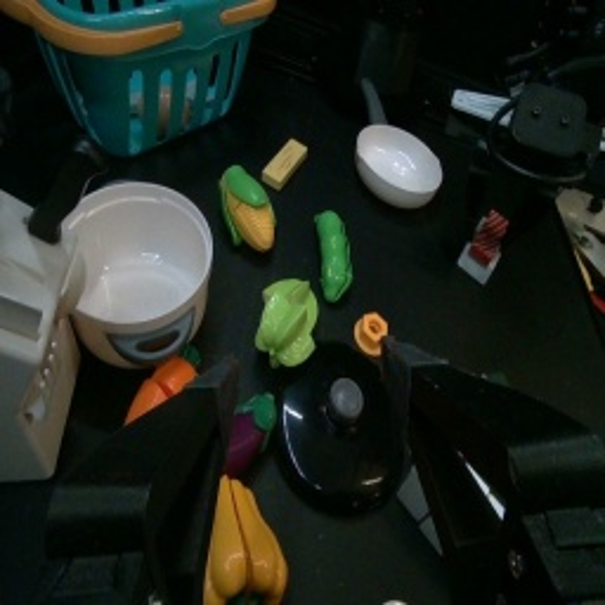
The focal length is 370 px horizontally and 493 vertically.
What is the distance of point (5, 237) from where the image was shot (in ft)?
0.60

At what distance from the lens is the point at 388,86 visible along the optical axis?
566 mm

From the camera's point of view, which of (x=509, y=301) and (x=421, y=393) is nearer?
(x=421, y=393)

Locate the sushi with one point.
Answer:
(485, 237)

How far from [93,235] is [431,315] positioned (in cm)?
32.1

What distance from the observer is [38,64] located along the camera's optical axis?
18.31 inches

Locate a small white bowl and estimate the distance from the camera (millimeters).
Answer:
(400,164), 499 millimeters

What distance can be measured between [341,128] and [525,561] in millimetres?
525

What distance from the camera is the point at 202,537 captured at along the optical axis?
88 mm

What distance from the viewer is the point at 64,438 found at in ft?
0.84

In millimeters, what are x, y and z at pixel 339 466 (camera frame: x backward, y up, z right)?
(-265, -87, 25)

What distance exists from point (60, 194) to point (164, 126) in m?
0.26

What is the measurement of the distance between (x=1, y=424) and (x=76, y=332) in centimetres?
7.4

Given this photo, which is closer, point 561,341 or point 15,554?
point 15,554

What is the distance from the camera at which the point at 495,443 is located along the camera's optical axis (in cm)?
6.4

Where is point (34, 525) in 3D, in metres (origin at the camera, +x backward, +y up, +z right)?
(-0.226, -0.102, -0.166)

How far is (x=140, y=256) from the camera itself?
32.7 centimetres

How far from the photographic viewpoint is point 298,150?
0.47m

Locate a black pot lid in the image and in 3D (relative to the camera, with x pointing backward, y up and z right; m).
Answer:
[343,436], at (-0.275, -0.073, 0.030)
